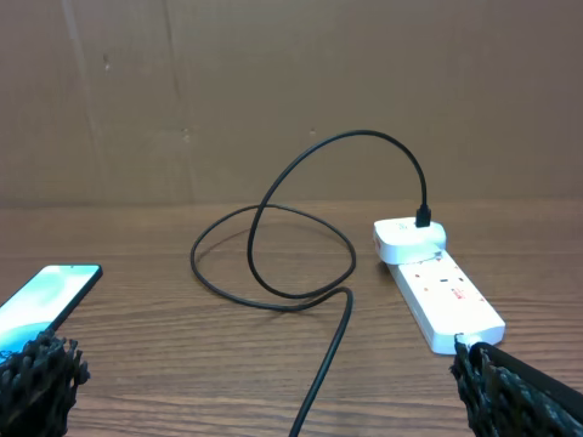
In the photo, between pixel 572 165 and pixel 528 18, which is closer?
pixel 528 18

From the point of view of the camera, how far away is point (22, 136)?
0.603 m

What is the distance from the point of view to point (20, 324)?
36.7 cm

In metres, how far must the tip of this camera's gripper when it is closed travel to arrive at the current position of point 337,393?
0.231

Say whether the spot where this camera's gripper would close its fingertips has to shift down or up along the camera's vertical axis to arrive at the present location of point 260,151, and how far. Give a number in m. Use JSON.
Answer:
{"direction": "up", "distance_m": 0.137}

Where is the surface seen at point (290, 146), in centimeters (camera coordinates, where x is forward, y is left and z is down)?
(59.6, 0.2, -10.9)

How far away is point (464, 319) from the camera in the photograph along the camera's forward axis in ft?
1.089

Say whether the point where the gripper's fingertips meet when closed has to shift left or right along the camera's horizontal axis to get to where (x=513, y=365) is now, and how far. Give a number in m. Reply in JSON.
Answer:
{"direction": "right", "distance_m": 0.049}

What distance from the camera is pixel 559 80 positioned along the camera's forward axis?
54.4cm

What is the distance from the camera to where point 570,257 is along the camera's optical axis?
1.500ft

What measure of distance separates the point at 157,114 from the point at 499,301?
1.656ft

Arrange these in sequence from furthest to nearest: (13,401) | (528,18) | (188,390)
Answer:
1. (528,18)
2. (188,390)
3. (13,401)

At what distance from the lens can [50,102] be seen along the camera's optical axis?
57.8 centimetres

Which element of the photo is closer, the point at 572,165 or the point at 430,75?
the point at 430,75

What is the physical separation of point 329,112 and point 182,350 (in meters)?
0.383

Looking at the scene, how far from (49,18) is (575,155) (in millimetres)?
775

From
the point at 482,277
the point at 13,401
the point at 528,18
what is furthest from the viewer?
the point at 528,18

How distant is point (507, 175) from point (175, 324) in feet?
1.709

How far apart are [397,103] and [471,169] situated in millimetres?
155

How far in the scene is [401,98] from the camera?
0.561 metres

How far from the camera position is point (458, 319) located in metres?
0.332

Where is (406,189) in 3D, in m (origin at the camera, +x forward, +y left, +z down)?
(0.620, -0.177, -0.044)

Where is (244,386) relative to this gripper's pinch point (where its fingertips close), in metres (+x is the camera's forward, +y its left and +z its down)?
(0.214, 0.033, 0.098)

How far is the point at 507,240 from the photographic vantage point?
1.628 feet

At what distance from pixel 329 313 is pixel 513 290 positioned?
190mm

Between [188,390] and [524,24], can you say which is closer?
[188,390]

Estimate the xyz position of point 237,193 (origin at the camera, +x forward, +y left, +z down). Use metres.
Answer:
(0.632, 0.087, -0.040)
